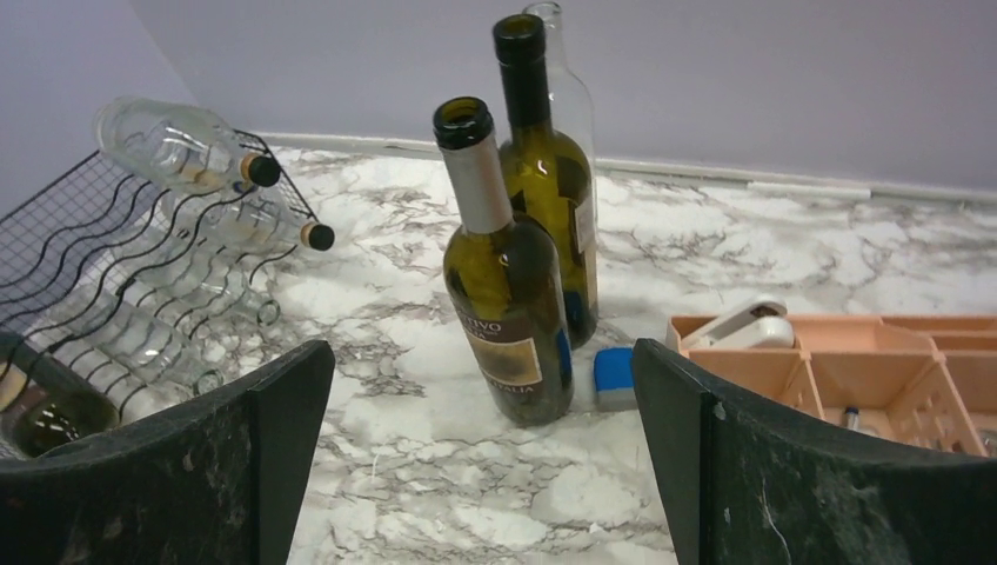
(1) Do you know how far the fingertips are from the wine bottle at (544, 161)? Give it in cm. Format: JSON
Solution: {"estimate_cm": 21.1}
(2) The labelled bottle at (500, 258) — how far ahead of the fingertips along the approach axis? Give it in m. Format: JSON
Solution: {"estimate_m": 0.118}
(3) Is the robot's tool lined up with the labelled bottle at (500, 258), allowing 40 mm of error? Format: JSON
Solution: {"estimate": false}
